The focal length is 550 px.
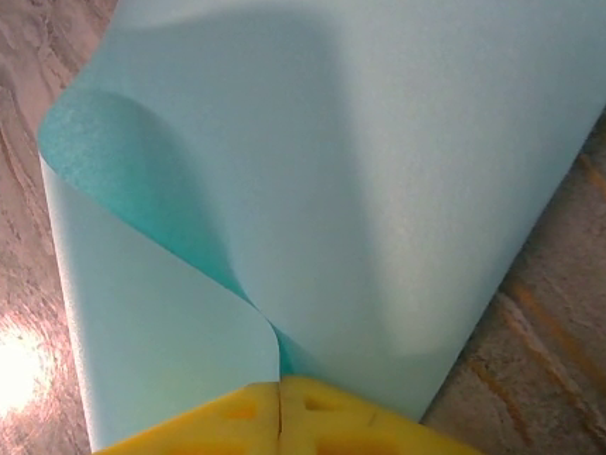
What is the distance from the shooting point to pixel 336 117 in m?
0.086

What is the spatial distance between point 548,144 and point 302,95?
38 mm

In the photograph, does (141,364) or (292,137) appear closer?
(292,137)

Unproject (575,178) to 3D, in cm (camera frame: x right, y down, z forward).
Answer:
(3.4, -0.6, 7.0)

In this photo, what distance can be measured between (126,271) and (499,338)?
0.078 meters

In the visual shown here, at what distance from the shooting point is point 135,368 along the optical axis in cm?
11.7

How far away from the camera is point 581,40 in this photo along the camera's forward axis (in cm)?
6.7

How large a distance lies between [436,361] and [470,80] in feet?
0.131

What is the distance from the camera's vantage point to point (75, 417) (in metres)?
0.140

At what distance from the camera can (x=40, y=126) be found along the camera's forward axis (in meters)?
0.137

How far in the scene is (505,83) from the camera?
72mm

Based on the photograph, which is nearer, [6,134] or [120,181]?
[120,181]

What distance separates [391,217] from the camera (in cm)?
8.3

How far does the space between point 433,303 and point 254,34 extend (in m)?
0.054

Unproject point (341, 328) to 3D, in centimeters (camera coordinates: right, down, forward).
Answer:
(0.6, 1.6, 9.0)

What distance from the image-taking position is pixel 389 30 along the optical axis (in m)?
0.080

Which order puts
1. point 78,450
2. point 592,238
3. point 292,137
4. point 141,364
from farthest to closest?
point 78,450 > point 141,364 > point 292,137 > point 592,238

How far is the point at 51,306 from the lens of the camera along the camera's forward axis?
0.143m

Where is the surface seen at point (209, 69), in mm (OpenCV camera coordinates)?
(-18, -30, 101)

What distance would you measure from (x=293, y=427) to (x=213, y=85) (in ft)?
0.201

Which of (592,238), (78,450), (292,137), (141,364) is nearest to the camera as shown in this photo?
(592,238)

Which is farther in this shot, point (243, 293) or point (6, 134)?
point (6, 134)
